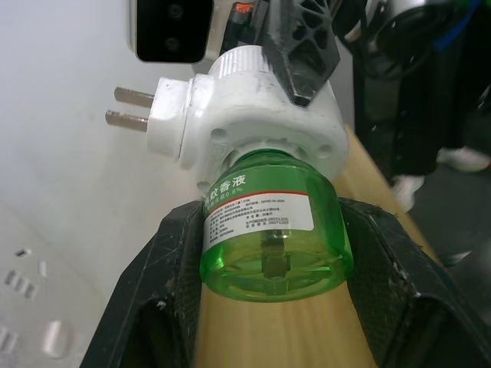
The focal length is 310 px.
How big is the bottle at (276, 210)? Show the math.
Physical size ≈ 4.4 cm
Edges: (276, 151), (276, 301)
Size in pixels = 301 - 151 = 150 px
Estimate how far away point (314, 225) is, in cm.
7.2
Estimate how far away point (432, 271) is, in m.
0.061
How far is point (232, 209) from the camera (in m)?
0.076
